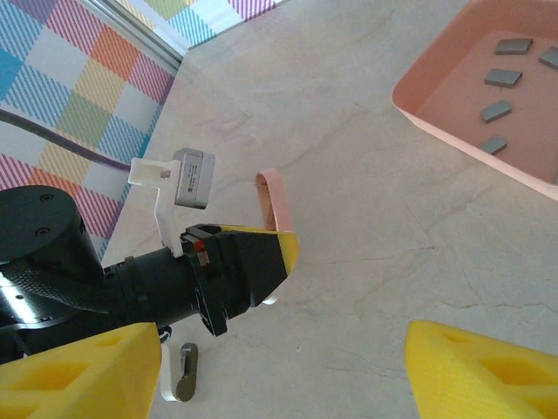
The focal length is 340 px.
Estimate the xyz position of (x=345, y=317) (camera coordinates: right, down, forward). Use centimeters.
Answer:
(6.7, 10.0, 32.2)

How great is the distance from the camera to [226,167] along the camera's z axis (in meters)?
0.54

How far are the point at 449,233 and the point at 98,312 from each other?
0.27 m

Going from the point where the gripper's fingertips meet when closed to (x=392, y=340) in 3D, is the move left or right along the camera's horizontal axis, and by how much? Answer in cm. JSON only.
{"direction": "right", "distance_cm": 9.8}

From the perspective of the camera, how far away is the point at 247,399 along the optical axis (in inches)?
13.99

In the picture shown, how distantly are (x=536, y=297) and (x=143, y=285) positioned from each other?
0.27m

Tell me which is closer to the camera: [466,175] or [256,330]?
[466,175]

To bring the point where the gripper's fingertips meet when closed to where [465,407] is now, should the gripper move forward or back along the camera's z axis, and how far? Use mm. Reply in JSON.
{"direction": "back", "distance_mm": 28}

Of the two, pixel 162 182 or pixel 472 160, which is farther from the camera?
pixel 472 160

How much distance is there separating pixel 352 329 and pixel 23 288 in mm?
253

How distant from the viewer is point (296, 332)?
349 millimetres

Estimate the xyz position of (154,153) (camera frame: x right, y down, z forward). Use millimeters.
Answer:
(-254, -121, 723)

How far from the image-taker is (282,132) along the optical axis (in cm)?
48.0

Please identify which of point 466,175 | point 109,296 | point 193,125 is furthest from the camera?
point 193,125

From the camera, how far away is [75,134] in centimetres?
70.7

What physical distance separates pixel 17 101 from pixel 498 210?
2.555ft

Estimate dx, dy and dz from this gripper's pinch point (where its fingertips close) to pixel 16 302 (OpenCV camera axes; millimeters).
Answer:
(-134, 12, 81)

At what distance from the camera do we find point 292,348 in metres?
0.34

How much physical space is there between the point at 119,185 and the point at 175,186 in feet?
1.99

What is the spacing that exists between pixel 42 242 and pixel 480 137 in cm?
33.6

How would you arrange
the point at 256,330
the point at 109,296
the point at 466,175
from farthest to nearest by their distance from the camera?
the point at 256,330
the point at 466,175
the point at 109,296

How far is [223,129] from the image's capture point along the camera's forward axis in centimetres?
58.2

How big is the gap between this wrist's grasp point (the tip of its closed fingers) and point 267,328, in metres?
0.30

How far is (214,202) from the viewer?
20.52 inches

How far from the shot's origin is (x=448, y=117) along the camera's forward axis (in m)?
0.33

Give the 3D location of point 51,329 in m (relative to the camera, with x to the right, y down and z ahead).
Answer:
(-0.129, 0.069, 0.196)

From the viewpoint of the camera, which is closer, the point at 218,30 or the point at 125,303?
the point at 125,303
